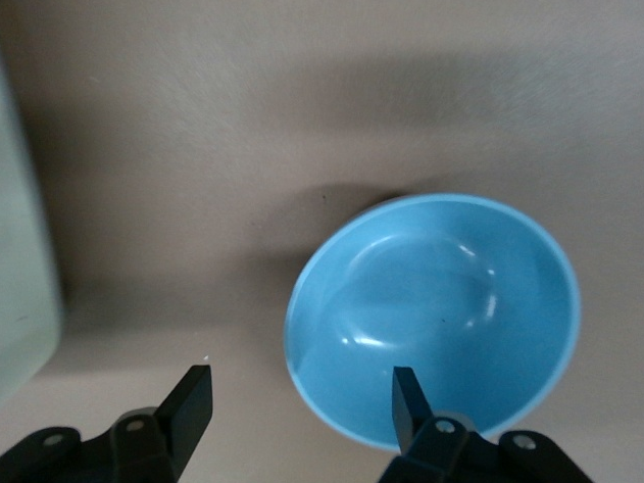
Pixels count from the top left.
I need to know which of pixel (162, 243) and pixel (256, 470) is farther from the camera. Reply in plain English.
I'd go with pixel (256, 470).

Work out how far pixel (383, 204) is from the camera's viewpoint. (in centimetres) Reply in plain English.
17.8 cm from the camera.

Can you tell if pixel (489, 259) is more than 50 cm away from the camera? (Y/N)
N

Let me know the depth of pixel (147, 234). (in centimetres) Reply in plain English.
It's about 20.8 cm away.

depth of pixel (250, 182)
(in centimetres) Reply in plain English.
That's 20.0 cm.

